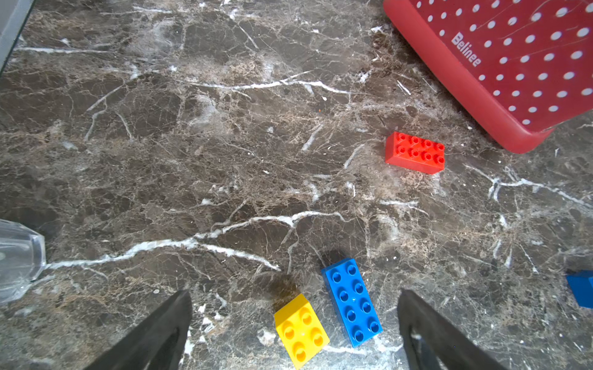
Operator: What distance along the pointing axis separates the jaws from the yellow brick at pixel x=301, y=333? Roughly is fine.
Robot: 0.03 meters
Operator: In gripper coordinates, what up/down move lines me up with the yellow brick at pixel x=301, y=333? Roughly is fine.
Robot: 0.08 meters down
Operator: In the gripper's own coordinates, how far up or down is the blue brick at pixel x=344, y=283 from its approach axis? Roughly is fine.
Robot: 0.08 meters down
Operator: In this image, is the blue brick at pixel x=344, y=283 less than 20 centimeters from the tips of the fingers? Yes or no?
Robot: yes
